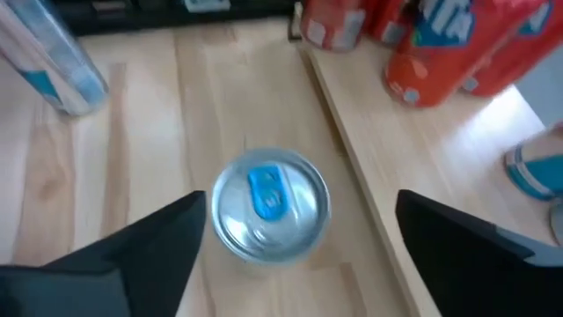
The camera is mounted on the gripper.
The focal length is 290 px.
To bring the red can @ 538,39 within the gripper's grasp, should the gripper travel toward the camera image's left side?
A) yes
B) no
-> B) no
Suppose someone pokes the red can @ 538,39 so it slides right in the picture; does it go away from the centre or toward the centre of the frame?
A) toward the centre
B) away from the centre
-> B) away from the centre
Taking image rows numbered from the bottom, is the row of the canned beverage @ 270,202 minus the row of the red can @ 538,39 positive or negative?
A) negative
B) positive
-> A) negative
